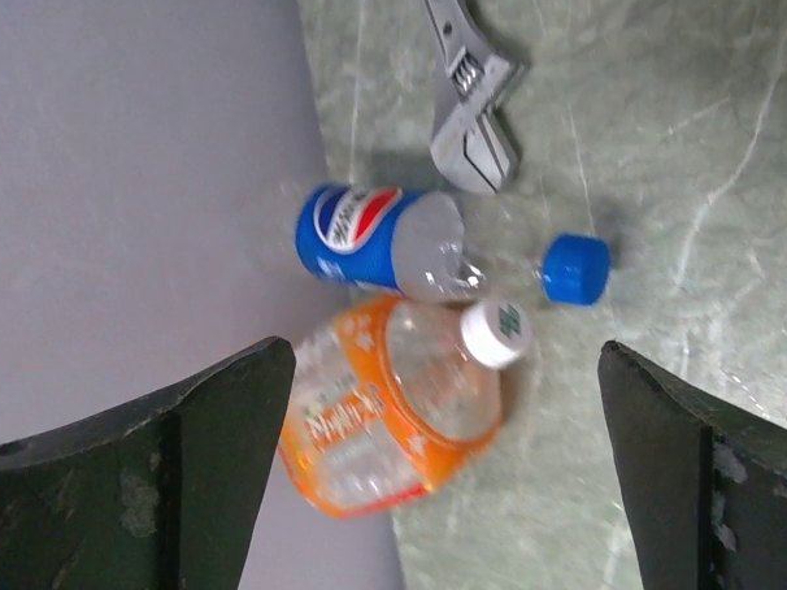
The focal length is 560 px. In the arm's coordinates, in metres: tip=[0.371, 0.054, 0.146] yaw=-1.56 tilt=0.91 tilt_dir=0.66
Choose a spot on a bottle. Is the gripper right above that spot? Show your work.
Bottle: pixel (394, 413)
Where the gripper would land: (638, 272)
Gap right in the picture ≈ -0.090 m
Gap up in the picture ≈ -0.070 m
Picture right, in the arm's axes = (cos(yaw), sin(yaw)) = (cos(-1.56), sin(-1.56)) = (0.011, -1.000)
Picture up, in the arm's axes = (-sin(yaw), cos(yaw)) = (1.000, 0.011)
Move = gap right × picture right + gap up × picture up = -0.090 × (0.011, -1.000) + (-0.070) × (1.000, 0.011) = (-0.071, 0.089) m
Goal = tip + move = (0.371, 0.054) + (-0.071, 0.089) = (0.300, 0.143) m
Distance to move = √((-0.071)² + 0.089²) = 0.114 m
Lined up (within 0.02 m)? 0.114 ≥ 0.02, so no
